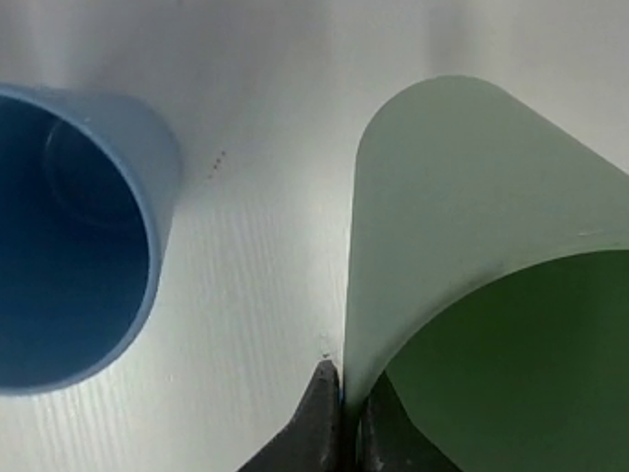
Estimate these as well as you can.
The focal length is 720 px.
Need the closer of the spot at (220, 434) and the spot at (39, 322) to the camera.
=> The spot at (39, 322)
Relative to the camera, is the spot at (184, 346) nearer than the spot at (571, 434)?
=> No
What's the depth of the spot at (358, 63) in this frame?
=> About 0.31 metres
